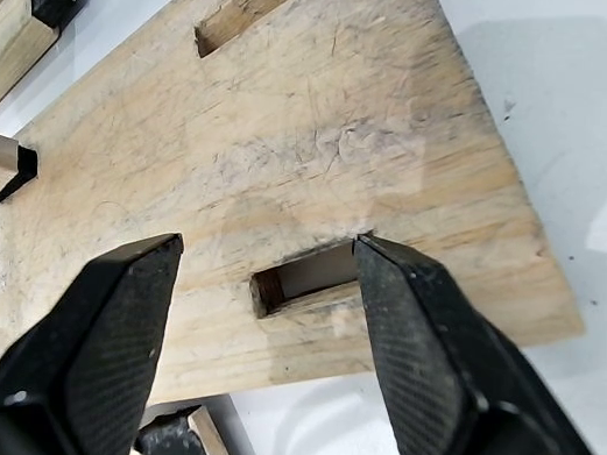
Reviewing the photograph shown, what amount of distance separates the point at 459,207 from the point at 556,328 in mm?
32

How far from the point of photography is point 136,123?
0.460 ft

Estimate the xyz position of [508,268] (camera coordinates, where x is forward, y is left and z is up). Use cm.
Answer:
(8.4, -4.6, -0.9)

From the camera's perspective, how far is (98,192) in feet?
0.480

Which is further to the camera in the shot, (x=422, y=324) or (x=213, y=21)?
(x=213, y=21)

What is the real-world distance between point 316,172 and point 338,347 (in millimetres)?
50

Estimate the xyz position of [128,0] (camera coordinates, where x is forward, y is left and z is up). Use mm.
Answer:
(184, 94, 122)

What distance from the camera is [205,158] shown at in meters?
0.123

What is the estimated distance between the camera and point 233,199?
11.7cm

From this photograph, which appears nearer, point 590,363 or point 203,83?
point 590,363

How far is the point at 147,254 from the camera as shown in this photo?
77mm

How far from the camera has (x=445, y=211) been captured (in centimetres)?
9.1

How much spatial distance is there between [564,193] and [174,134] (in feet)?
0.412

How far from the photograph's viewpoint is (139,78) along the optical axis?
0.142 meters

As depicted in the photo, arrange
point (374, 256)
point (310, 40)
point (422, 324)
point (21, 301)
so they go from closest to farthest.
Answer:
point (422, 324), point (374, 256), point (310, 40), point (21, 301)

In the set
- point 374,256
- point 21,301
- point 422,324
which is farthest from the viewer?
point 21,301

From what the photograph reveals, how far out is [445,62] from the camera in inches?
3.69

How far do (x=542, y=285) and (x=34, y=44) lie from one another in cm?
27.4

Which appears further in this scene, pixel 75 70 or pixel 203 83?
pixel 75 70

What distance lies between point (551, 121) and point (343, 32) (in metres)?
0.064

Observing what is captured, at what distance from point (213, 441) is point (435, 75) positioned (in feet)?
0.443

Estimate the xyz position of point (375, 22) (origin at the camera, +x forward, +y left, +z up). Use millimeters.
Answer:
(102, -20, 58)

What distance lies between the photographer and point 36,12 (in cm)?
18.8
